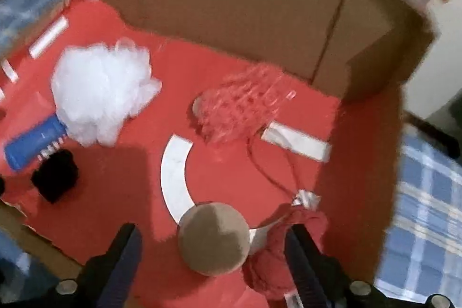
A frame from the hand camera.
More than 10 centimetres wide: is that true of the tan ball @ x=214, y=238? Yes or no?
no

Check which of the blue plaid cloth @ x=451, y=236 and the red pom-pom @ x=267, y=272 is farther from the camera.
Comparing how far the blue plaid cloth @ x=451, y=236 and the red pom-pom @ x=267, y=272 are from the camera, the farther is the blue plaid cloth.

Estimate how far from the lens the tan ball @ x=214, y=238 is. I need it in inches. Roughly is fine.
In this image, the depth of the tan ball @ x=214, y=238 is roughly 8 inches.

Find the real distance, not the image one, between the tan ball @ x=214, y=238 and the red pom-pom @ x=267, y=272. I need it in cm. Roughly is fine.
The Euclidean distance from the tan ball @ x=214, y=238 to the red pom-pom @ x=267, y=272 measures 5 centimetres.

